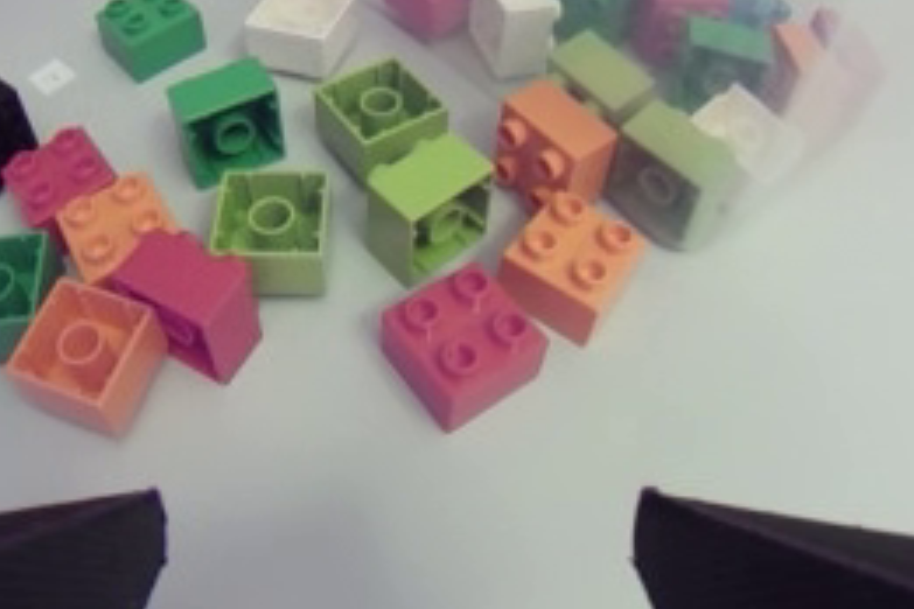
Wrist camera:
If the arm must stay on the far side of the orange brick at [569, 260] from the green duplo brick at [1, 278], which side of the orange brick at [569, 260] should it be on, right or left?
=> right
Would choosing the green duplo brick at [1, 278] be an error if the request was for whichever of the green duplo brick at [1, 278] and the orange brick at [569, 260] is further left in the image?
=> no
